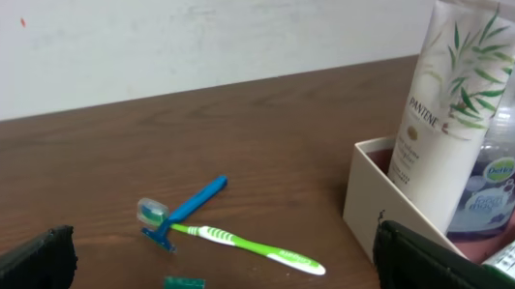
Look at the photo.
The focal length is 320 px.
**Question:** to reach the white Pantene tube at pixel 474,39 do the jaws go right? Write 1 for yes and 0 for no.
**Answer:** 1

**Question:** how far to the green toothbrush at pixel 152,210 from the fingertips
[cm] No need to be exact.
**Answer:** roughly 24 centimeters

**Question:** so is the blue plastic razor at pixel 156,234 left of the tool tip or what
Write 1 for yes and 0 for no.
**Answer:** 1

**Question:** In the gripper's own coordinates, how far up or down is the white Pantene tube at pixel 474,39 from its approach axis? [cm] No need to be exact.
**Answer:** The gripper's vertical error to the white Pantene tube at pixel 474,39, expressed in its own frame, is 4 centimeters up.

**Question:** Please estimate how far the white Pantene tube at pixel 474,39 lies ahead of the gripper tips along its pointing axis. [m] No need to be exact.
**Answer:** 0.11 meters ahead.

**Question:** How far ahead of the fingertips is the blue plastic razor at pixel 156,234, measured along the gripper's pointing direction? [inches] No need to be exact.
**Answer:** That'd be 6 inches.

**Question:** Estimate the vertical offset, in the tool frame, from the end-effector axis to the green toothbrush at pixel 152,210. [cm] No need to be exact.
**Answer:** The TCP, moving up or down in the tool frame to center on the green toothbrush at pixel 152,210, needs to go 14 centimeters down.

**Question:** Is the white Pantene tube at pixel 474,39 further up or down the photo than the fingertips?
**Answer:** The white Pantene tube at pixel 474,39 is further up in the photo.

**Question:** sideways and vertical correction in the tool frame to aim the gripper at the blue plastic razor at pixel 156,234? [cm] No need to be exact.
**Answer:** Move the gripper 6 centimeters left and 15 centimeters down.

